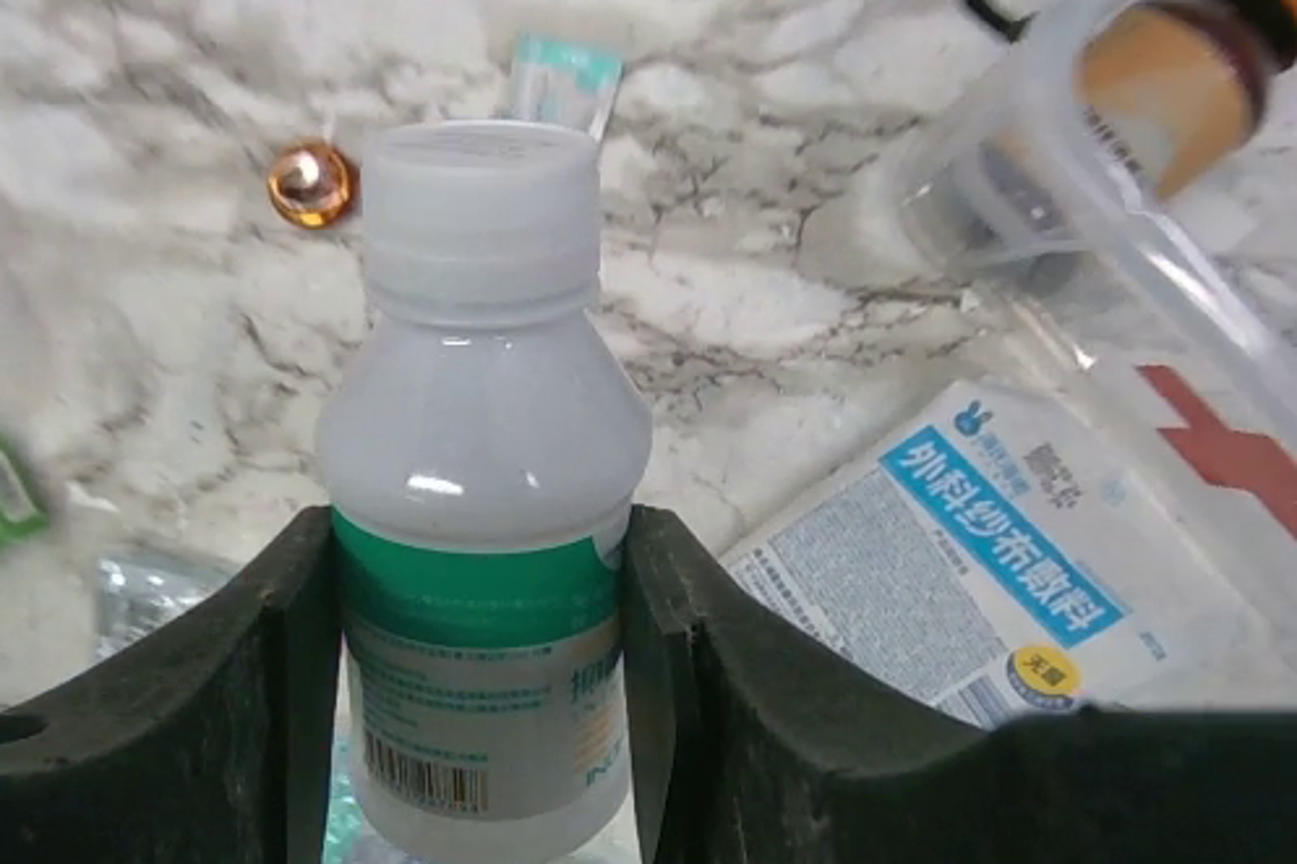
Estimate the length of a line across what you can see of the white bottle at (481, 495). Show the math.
True size ≈ 3.7 cm
Opposite edges: (330, 495), (632, 495)
Apparent size = 632 - 330 = 302 px
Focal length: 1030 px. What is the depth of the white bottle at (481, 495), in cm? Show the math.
Depth = focal length · true size / apparent size = 1030 · 3.7 / 302 = 12.6 cm
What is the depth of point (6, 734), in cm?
7.2
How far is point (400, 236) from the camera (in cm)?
11.4
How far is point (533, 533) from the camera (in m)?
0.121
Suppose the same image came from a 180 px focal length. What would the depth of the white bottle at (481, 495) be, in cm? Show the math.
Depth = focal length · true size / apparent size = 180 · 3.7 / 302 = 2.2 cm
